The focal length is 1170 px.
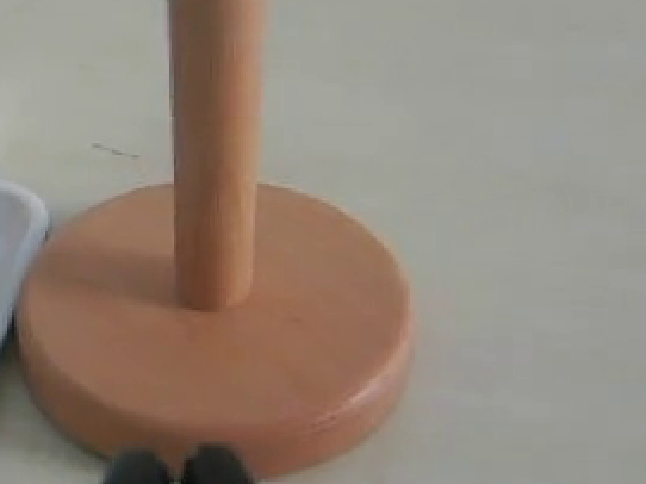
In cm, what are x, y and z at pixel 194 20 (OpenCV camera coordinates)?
(-3.3, -5.8, 30.2)

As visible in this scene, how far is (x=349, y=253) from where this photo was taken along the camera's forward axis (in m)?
0.393

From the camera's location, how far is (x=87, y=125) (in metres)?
0.492

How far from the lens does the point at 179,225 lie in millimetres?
350

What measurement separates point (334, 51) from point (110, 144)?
0.127 meters

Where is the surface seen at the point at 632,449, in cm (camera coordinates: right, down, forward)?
(8.9, 6.0, 36.0)

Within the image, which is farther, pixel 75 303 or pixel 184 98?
pixel 75 303

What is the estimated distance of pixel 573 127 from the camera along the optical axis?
1.657ft

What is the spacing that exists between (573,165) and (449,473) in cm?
17.7

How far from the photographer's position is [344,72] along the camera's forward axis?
1.756 ft

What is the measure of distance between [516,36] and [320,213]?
202 millimetres

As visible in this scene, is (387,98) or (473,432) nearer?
(473,432)

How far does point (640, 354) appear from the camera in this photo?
393mm

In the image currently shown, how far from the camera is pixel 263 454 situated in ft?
1.094

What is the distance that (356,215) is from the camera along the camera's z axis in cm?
44.6

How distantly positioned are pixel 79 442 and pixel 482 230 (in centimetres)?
17.6

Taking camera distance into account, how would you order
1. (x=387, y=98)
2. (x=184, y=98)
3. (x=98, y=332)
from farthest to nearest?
(x=387, y=98) → (x=98, y=332) → (x=184, y=98)

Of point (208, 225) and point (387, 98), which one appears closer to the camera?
point (208, 225)

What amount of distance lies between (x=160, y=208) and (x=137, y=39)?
0.175 metres

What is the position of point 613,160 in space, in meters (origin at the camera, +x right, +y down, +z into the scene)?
(0.114, -0.032, 0.484)

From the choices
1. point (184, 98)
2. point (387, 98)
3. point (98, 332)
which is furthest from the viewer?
point (387, 98)

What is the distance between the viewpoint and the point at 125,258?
383 millimetres

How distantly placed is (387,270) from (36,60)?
0.234 metres
